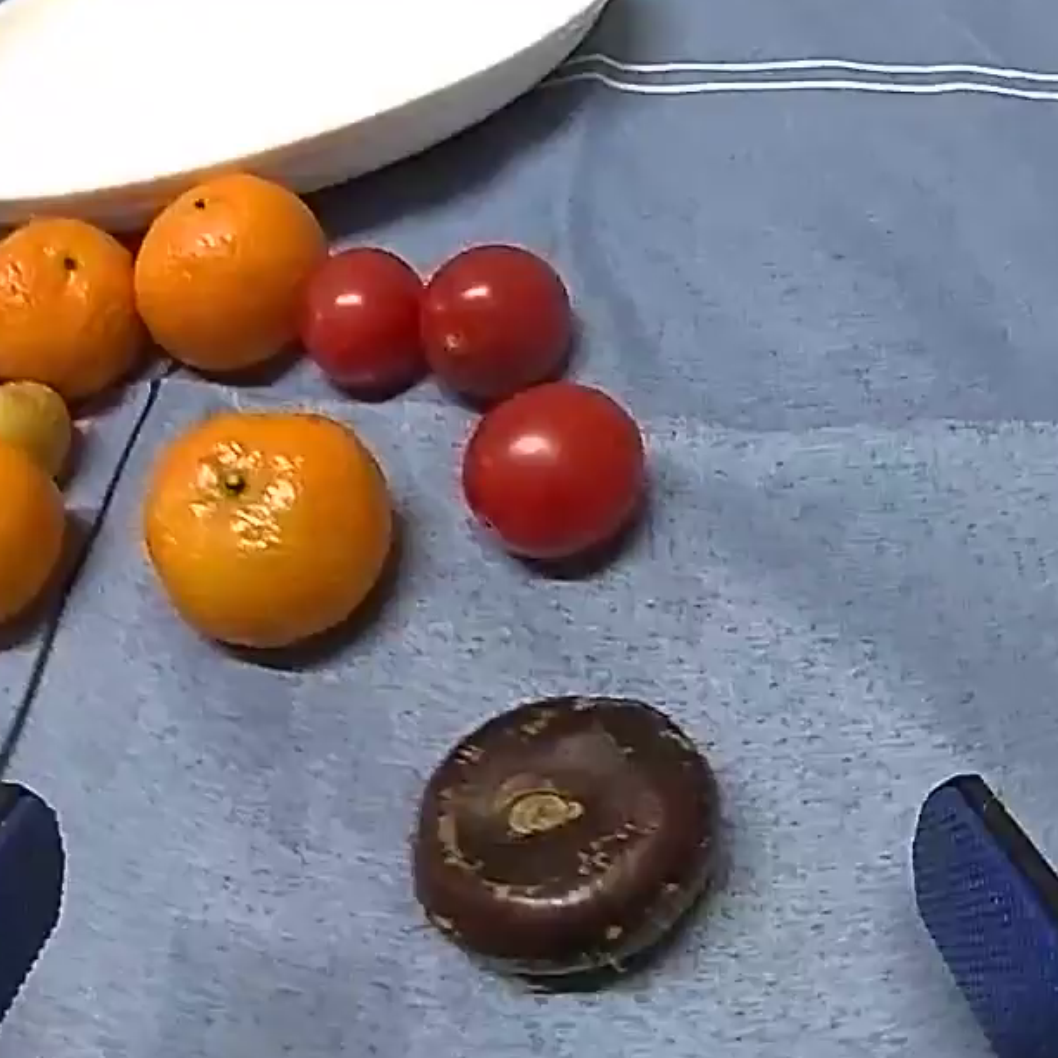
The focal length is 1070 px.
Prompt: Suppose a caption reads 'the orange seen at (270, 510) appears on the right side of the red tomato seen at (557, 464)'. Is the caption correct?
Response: no

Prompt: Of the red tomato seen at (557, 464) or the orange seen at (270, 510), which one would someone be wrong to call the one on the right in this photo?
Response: the orange

